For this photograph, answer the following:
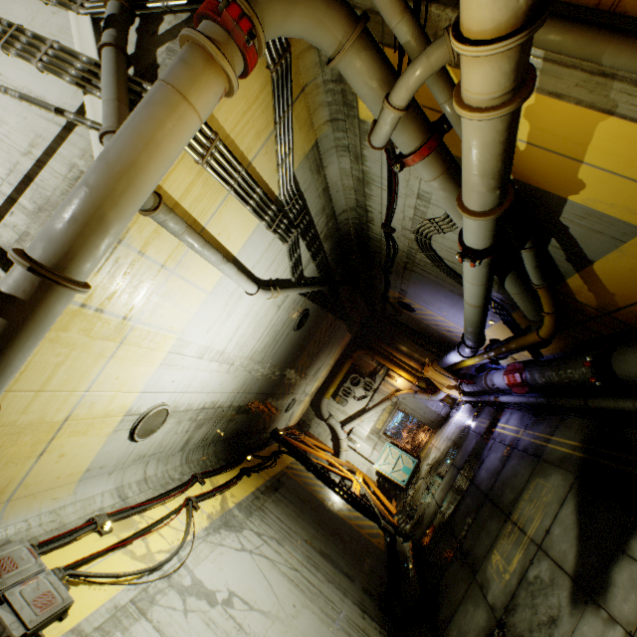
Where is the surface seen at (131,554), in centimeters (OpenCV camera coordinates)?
(-304, 385, 519)

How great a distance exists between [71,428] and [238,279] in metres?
3.33

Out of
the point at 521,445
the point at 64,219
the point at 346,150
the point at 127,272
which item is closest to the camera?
the point at 64,219

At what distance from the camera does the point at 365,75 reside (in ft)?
12.5

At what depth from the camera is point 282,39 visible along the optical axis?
4.07m

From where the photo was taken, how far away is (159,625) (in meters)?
4.46

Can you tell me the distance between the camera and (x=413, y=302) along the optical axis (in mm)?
12633

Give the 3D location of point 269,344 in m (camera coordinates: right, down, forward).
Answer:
(-1.45, 0.78, 9.36)

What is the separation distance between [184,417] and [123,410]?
207 centimetres

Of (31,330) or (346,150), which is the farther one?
(346,150)

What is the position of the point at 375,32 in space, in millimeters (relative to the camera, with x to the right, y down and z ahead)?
(720, -3601, 4008)

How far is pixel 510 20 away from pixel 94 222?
3.58 meters

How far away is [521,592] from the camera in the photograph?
18.2 feet

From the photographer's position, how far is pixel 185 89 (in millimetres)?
2955

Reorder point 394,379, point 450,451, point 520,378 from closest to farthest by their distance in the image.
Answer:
point 520,378
point 450,451
point 394,379

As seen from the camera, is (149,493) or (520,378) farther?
(520,378)

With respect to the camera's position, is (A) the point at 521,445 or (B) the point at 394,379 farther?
(B) the point at 394,379

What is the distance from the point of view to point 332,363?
1992cm

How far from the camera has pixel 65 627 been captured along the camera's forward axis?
3.82 m

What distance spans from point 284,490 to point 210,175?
32.3 feet

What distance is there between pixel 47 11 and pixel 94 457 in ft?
22.2

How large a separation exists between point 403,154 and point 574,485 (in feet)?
21.5

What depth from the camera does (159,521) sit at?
5996 millimetres
